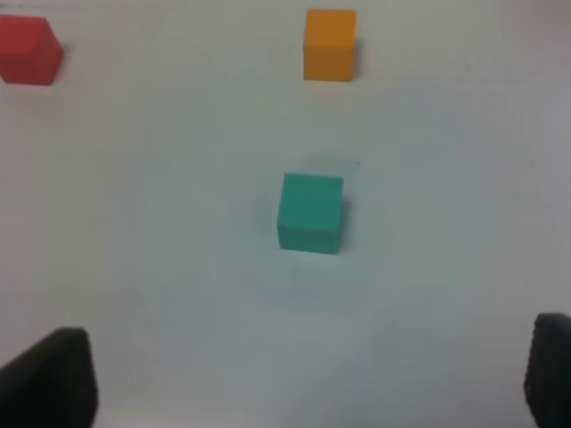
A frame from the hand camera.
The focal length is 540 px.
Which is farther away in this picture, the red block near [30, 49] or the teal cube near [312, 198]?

red block

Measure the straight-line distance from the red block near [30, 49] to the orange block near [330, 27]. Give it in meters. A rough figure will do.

0.24

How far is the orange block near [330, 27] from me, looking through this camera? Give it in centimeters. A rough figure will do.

42

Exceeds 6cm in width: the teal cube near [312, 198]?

No.

